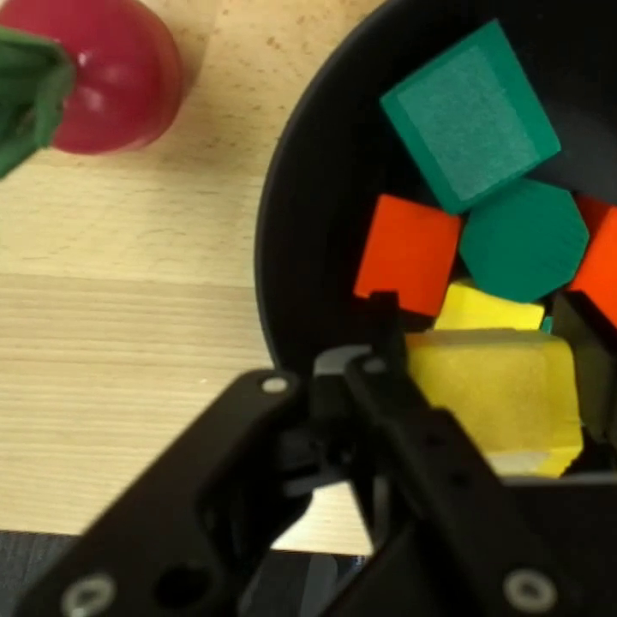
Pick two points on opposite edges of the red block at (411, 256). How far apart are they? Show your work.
Actual span: about 2.8 cm
Edge pixels: (366, 244), (451, 267)
Apparent span = sqrt((451 - 366)^2 + (267 - 244)^2) = 88 px
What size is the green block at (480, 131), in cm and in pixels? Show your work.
Actual span: about 3.9 cm
Edge pixels: (435, 59), (511, 180)
Apparent span = sqrt((511 - 435)^2 + (180 - 59)^2) = 143 px
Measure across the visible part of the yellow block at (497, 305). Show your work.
Actual span: about 3.1 cm
Edge pixels: (442, 305), (540, 305)
Apparent span = 540 - 442 = 98 px
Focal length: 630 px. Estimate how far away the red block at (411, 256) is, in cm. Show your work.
Depth = focal length * actual span / apparent span = 630 * 2.8 / 88 = 20.0 cm
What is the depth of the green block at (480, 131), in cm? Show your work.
Depth = focal length * actual span / apparent span = 630 * 3.9 / 143 = 17.2 cm
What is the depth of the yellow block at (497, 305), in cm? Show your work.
Depth = focal length * actual span / apparent span = 630 * 3.1 / 98 = 19.9 cm
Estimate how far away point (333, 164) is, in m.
0.18
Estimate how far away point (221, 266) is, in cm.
24.2
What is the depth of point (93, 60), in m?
0.17
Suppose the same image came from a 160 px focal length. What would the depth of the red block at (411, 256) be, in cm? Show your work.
Depth = focal length * actual span / apparent span = 160 * 2.8 / 88 = 5.1 cm
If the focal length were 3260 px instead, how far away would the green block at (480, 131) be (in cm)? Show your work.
Depth = focal length * actual span / apparent span = 3260 * 3.9 / 143 = 88.9 cm
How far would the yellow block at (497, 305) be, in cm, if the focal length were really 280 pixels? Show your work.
Depth = focal length * actual span / apparent span = 280 * 3.1 / 98 = 8.9 cm
